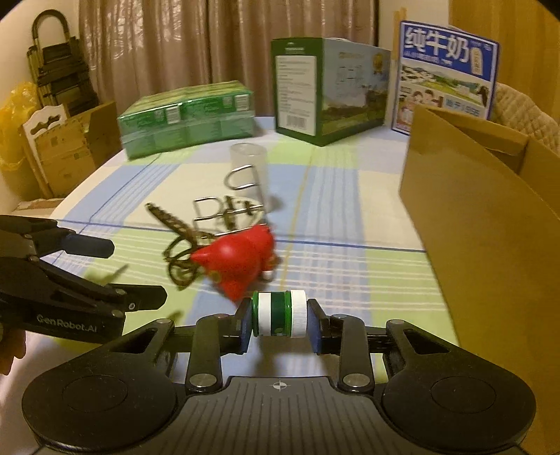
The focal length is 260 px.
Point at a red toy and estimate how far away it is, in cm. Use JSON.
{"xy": [232, 261], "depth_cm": 19.7}
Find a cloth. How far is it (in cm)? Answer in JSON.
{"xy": [349, 245], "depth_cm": 25.9}
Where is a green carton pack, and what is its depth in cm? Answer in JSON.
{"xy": [329, 84], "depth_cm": 38.7}
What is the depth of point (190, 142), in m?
0.467
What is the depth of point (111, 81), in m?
1.240
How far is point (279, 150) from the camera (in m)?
0.443
